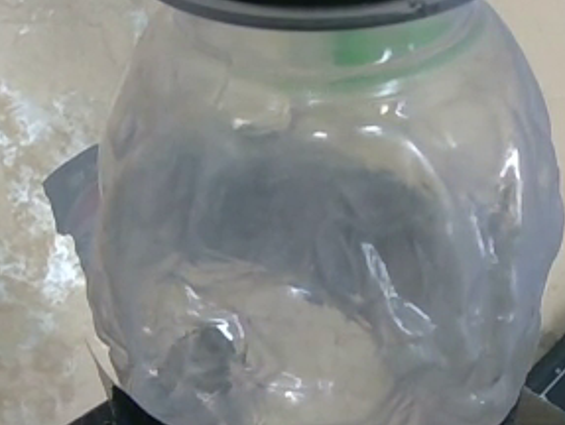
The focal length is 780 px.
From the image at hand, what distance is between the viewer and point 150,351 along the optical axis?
0.08 m

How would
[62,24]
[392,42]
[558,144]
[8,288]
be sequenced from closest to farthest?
[392,42], [8,288], [62,24], [558,144]

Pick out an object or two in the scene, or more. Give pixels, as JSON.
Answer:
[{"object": "clear bottle", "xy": [317, 237]}]

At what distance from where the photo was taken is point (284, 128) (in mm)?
73

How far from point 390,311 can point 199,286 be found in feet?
0.06

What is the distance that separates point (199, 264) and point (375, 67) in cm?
2.5

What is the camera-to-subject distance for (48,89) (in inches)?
15.69

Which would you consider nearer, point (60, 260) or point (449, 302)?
point (449, 302)

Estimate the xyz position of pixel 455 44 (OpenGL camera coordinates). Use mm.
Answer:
(16, 16, -73)

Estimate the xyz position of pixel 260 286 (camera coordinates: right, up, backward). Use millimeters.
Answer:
(-2, -7, -74)

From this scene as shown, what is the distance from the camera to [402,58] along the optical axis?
7.1cm

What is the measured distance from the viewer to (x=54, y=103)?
39.9 cm

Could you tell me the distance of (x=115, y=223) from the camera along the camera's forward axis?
0.263 feet

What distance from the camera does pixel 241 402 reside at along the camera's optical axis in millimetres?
75

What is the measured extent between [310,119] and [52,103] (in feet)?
1.15

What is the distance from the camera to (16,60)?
395 mm
